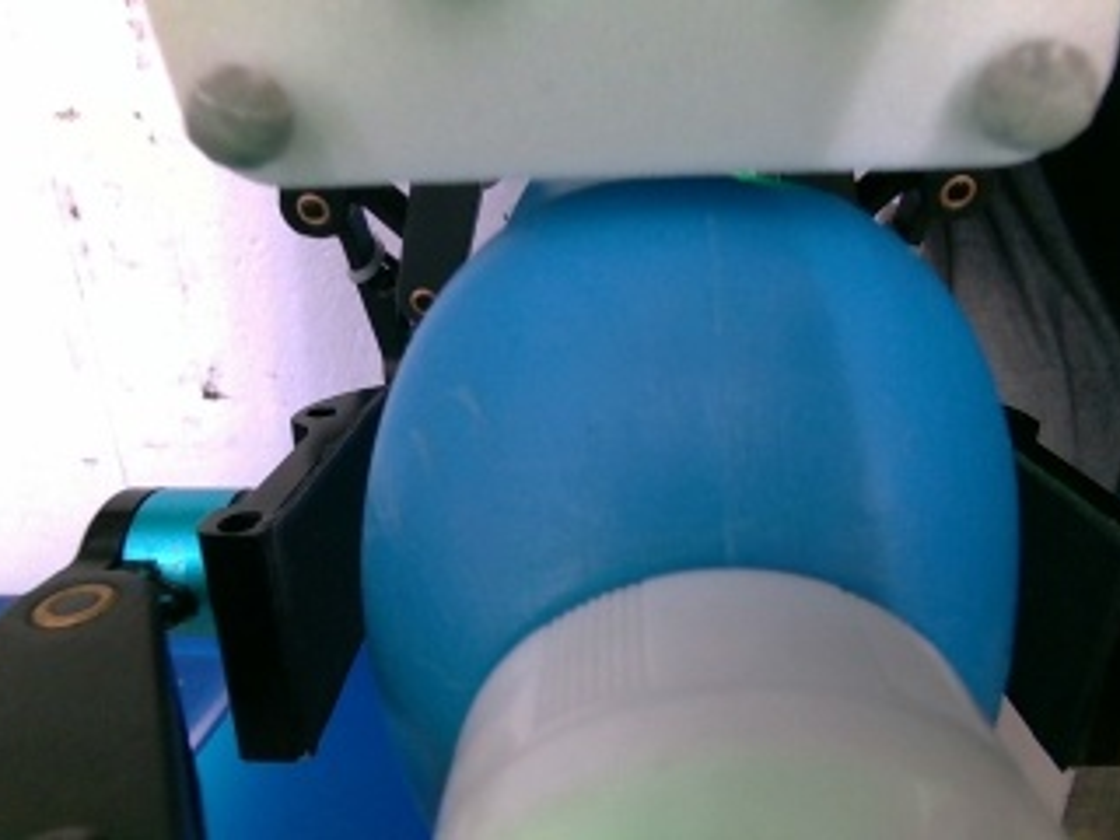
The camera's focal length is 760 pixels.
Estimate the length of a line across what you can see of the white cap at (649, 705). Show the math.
True span: about 3.5 cm
Edges: (474, 705), (971, 705)
Span in the image = 971 - 474 = 497 px
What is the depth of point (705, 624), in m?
0.06
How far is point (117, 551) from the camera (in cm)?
8.0
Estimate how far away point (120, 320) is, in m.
0.27
